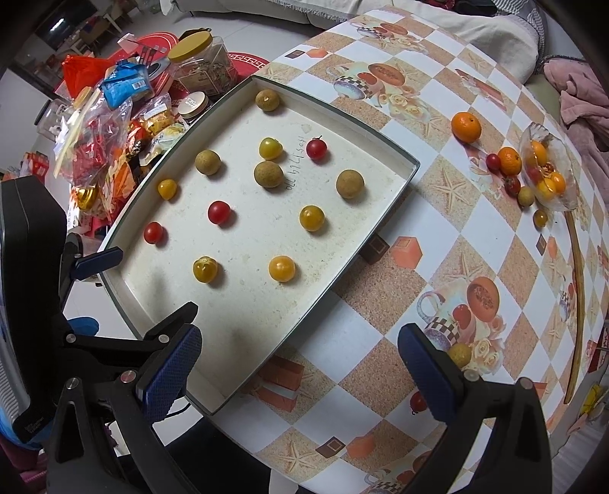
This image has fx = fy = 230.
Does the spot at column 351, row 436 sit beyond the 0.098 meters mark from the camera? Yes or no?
Yes
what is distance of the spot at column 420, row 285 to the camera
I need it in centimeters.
19.4 centimeters
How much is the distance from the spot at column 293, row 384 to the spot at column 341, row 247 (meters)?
0.134 meters
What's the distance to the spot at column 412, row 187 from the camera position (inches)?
8.0 inches
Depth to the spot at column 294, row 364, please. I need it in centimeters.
19.9 centimeters
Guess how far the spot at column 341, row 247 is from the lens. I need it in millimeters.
202 millimeters
